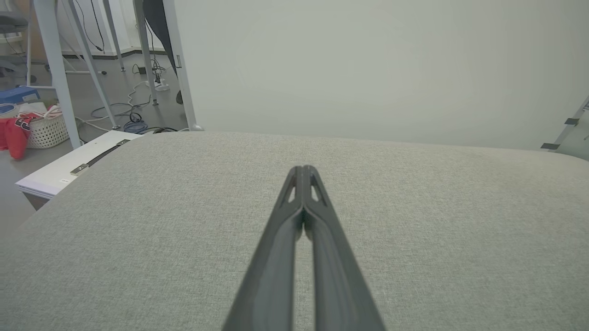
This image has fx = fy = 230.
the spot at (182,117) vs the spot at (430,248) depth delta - 44.0 in
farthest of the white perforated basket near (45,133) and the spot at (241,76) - The white perforated basket near (45,133)
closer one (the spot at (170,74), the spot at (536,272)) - The spot at (536,272)
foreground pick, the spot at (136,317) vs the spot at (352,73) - The spot at (136,317)
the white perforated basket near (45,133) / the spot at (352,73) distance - 52.5 in
